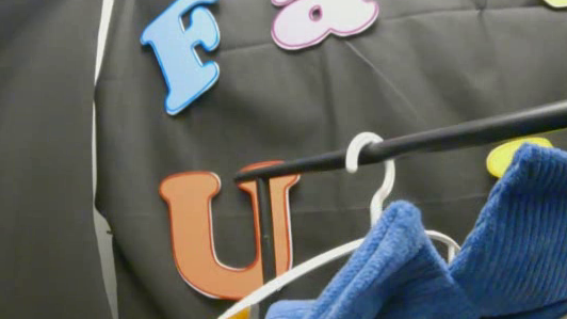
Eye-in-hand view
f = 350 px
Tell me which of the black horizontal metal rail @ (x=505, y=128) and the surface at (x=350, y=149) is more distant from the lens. The surface at (x=350, y=149)
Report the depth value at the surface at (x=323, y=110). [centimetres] 60.6 centimetres
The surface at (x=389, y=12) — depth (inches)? 22.7 inches
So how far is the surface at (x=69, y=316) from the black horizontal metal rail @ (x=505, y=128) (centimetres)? 81.3 centimetres
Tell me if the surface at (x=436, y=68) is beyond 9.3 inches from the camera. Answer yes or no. Yes
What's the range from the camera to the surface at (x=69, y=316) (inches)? 21.9 inches
